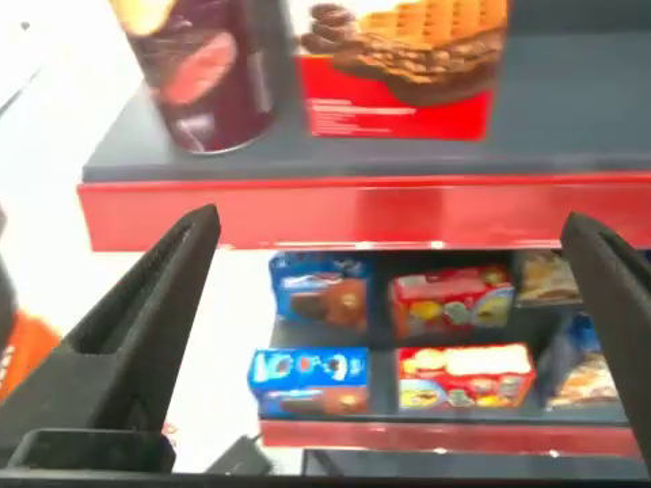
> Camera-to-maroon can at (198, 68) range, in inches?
8.5 inches
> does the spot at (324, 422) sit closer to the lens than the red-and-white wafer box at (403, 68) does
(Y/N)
N
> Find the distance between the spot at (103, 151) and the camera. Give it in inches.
10.1 inches
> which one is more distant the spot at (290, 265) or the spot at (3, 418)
the spot at (290, 265)
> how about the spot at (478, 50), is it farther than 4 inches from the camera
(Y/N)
Y
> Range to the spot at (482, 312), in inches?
21.4 inches
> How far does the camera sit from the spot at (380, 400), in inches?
20.4 inches
